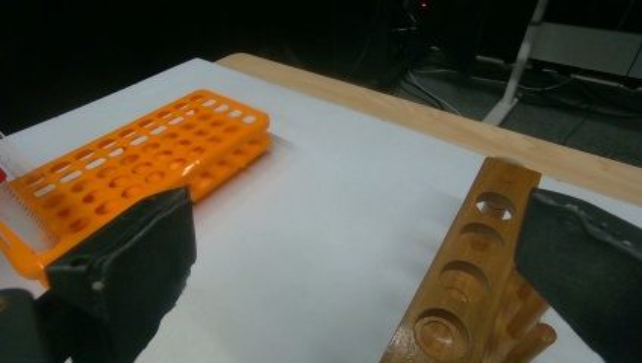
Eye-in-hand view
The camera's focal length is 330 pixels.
Looking through the camera, pixel (349,86) is about 0.540 m away.
Measured in 3D, the distance from pixel (612,331) to pixel (106,303) is 0.093 m.
The depth of pixel (106,303) is 0.055 m.
The depth of pixel (236,212) is 0.318 m.
